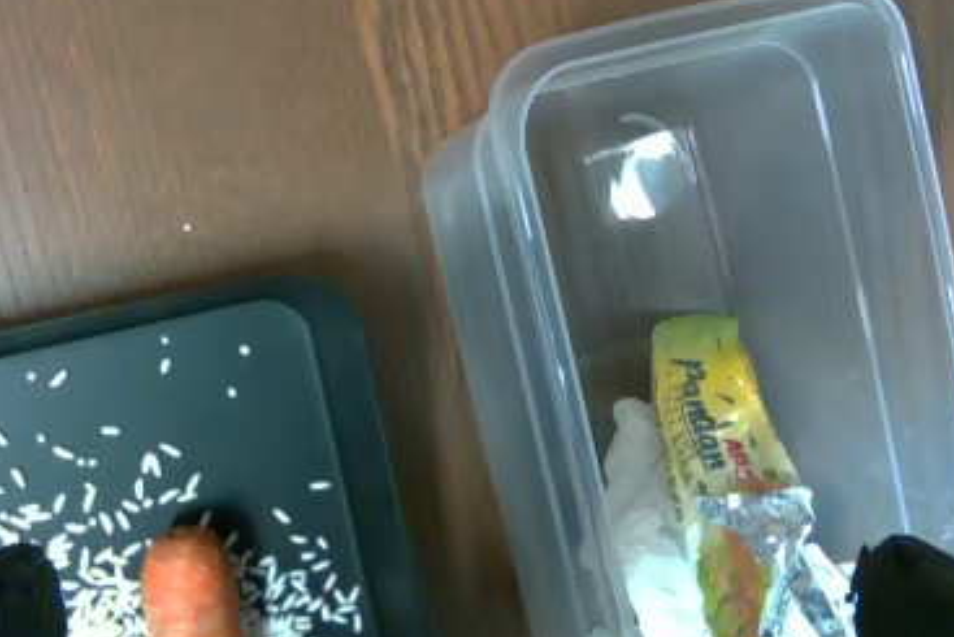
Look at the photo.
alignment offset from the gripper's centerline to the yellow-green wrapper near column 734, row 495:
0.098 meters right, then 0.121 meters down
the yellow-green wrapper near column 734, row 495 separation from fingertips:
0.224 meters
